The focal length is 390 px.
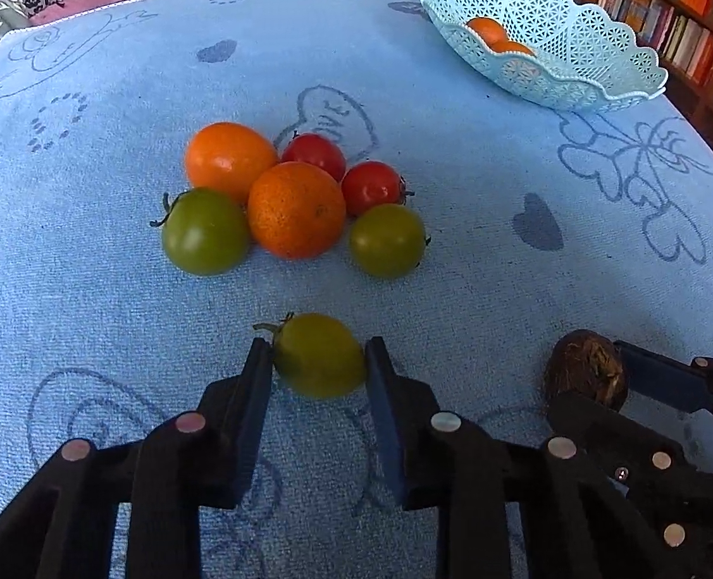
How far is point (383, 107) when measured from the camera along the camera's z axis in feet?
0.730

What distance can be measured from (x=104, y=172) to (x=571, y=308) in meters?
0.248

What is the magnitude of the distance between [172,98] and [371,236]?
17.1 cm

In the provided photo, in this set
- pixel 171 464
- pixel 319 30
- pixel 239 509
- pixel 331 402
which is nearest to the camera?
pixel 171 464

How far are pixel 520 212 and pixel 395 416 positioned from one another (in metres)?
0.146

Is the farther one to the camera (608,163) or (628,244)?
(608,163)

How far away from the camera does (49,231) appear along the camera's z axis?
148 mm

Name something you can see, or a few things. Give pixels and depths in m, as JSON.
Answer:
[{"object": "yellow-green tomato", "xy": [319, 354], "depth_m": 0.121}, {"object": "blue towel", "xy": [69, 212], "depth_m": 0.156}, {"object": "light blue lattice basket", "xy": [585, 44], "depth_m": 0.273}]

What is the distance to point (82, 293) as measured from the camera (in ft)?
0.452

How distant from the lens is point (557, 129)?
0.763 feet

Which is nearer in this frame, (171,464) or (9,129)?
(171,464)

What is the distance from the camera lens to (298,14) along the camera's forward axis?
29.0 centimetres

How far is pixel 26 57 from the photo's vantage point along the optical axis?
233 millimetres

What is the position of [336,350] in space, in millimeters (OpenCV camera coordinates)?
(-6, 19, 123)

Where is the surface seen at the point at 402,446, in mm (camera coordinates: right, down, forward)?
(10, 34, 79)

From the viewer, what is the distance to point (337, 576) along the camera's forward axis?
0.346ft

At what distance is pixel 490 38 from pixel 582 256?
0.178 metres

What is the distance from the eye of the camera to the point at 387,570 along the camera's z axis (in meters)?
0.108
